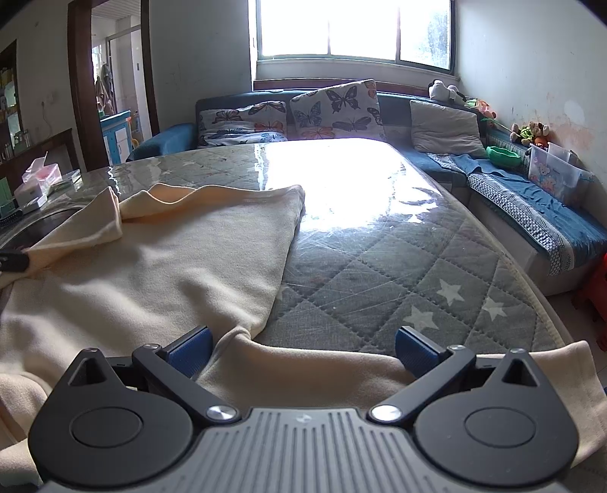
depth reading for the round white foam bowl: not visible
tabletop position in the image: column 398, row 265
pixel of the grey cushion: column 444, row 128
the green bowl distance from viewpoint: 146.1 cm
depth reading for the cream garment at column 159, row 273: 19.8 cm
